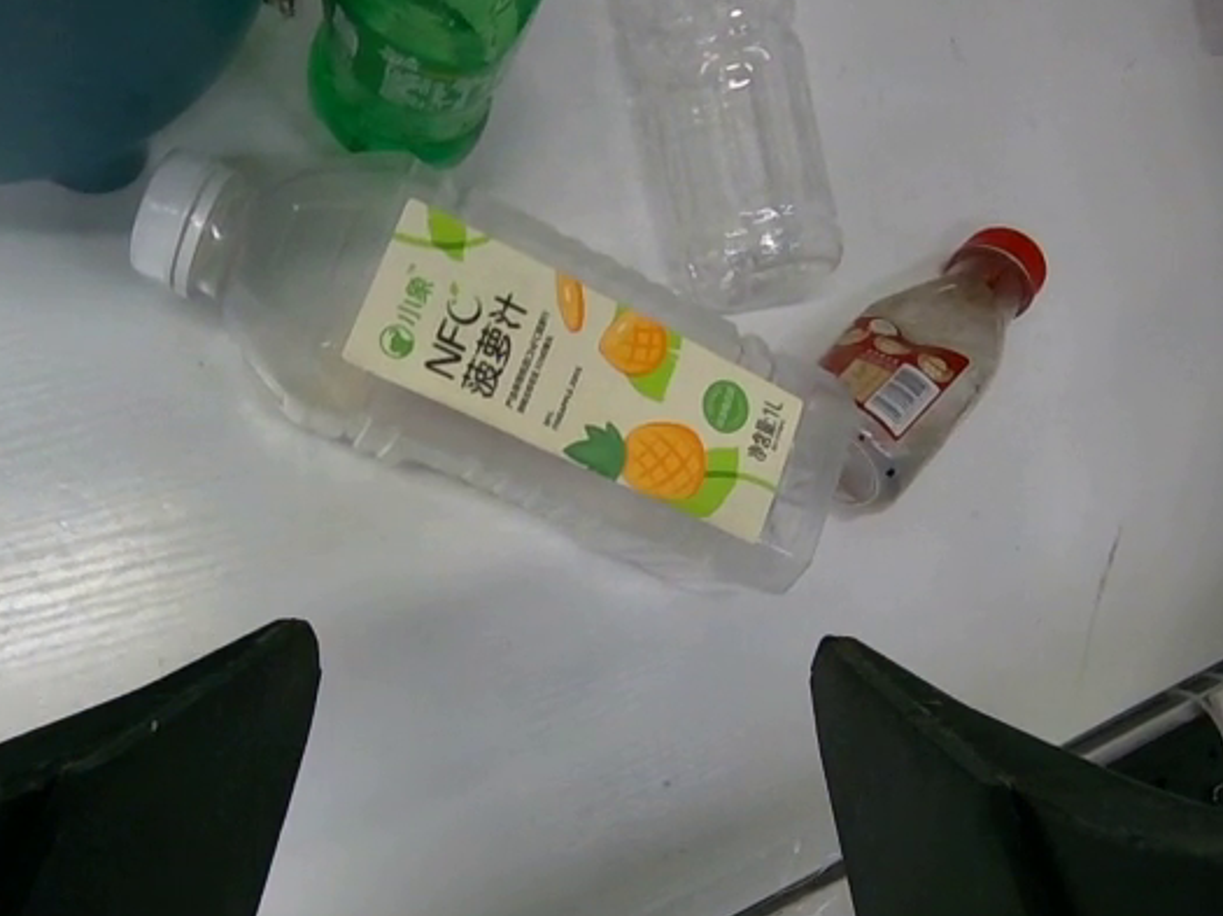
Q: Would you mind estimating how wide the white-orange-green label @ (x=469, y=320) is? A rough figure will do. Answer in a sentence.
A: The white-orange-green label @ (x=469, y=320) is approximately 0.05 m in width.
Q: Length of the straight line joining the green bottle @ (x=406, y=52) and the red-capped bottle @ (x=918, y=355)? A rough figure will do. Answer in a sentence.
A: The Euclidean distance from the green bottle @ (x=406, y=52) to the red-capped bottle @ (x=918, y=355) measures 0.22 m.
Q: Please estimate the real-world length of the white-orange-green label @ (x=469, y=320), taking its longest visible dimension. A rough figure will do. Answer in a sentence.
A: The maximum extent of the white-orange-green label @ (x=469, y=320) is roughly 0.14 m.
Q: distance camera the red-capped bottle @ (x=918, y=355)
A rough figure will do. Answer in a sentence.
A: The z-distance from the camera to the red-capped bottle @ (x=918, y=355) is 0.36 m.
